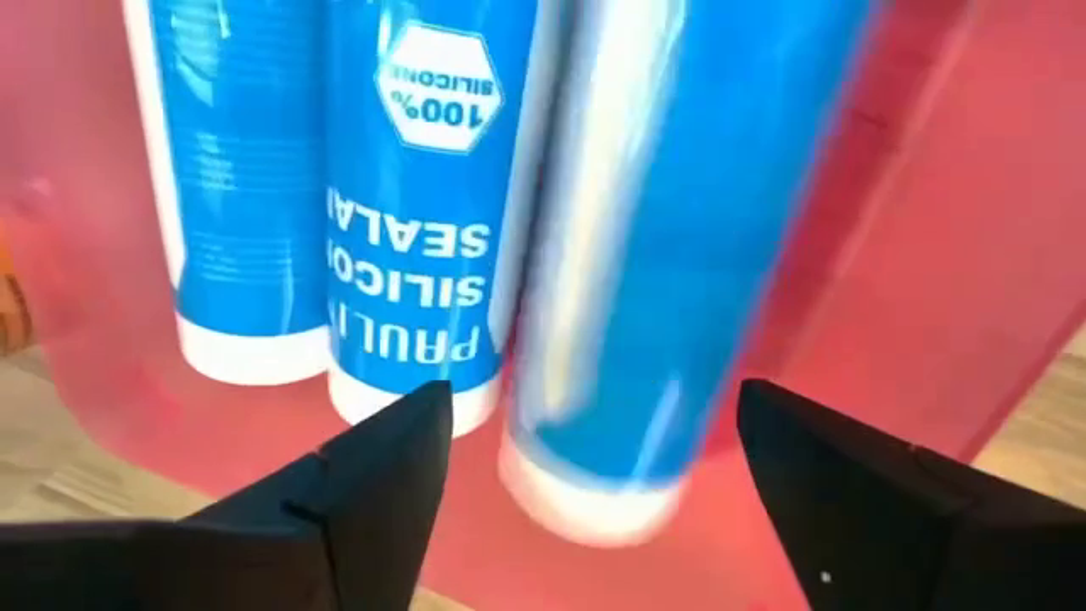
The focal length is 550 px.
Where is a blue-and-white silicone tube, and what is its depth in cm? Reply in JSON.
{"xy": [706, 77], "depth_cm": 8.3}
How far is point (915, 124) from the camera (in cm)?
11.3
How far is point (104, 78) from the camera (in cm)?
17.1
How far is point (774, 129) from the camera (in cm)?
8.7
